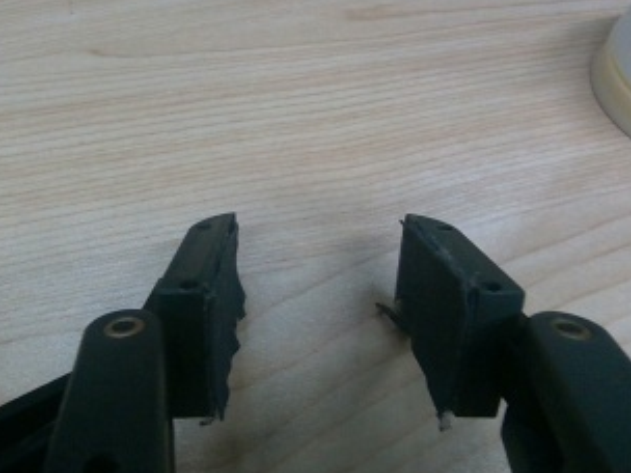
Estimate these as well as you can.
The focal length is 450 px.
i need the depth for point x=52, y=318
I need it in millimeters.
Around 100mm

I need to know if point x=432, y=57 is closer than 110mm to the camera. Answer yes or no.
No

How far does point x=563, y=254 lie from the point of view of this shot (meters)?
Around 0.122m

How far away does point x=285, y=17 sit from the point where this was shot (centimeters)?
Around 16.3cm

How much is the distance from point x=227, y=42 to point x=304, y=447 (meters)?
Around 0.130m

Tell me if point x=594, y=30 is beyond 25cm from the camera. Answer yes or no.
No

